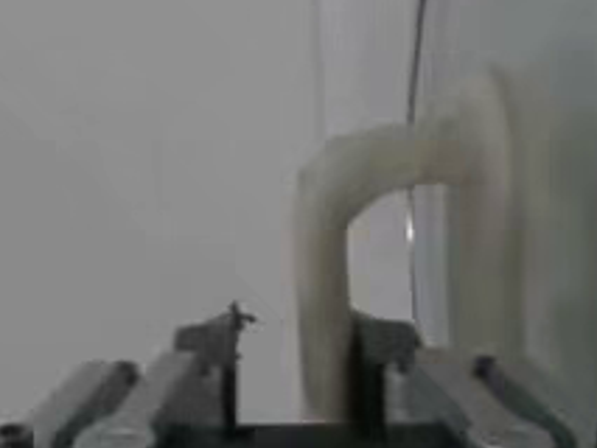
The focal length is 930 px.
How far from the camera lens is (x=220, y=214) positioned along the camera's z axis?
53.5 centimetres

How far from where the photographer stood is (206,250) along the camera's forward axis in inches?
21.17

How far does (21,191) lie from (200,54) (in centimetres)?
12.8

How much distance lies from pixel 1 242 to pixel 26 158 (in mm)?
50

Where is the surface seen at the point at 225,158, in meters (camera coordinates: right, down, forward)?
(-0.043, -0.039, 0.530)

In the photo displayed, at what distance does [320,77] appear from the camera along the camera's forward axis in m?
0.53

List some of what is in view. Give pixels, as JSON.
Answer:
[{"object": "cream handle", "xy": [376, 208]}]

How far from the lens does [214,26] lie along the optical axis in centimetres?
51.4

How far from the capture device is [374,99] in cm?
41.4

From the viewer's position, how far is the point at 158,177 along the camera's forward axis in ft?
1.72

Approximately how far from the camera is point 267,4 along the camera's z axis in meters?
0.52

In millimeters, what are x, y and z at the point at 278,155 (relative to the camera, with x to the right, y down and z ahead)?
(-13, -41, 536)

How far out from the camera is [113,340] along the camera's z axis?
537mm
